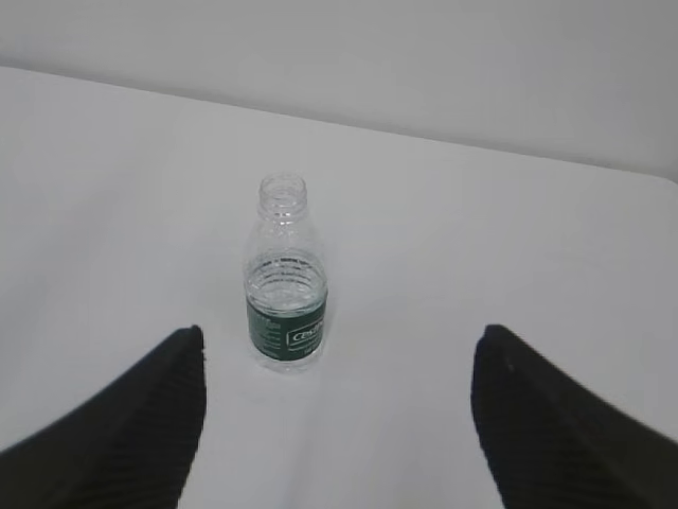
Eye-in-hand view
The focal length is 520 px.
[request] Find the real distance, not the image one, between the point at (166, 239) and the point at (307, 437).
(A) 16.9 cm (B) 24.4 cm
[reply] (B) 24.4 cm
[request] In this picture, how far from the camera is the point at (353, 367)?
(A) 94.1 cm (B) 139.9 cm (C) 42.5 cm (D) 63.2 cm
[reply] (C) 42.5 cm
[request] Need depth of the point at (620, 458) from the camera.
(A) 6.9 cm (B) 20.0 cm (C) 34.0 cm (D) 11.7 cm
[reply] (A) 6.9 cm
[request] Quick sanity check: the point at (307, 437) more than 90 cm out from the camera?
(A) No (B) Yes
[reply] (A) No
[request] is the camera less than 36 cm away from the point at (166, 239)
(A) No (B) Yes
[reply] (A) No
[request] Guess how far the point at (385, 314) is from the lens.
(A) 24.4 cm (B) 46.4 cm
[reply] (B) 46.4 cm
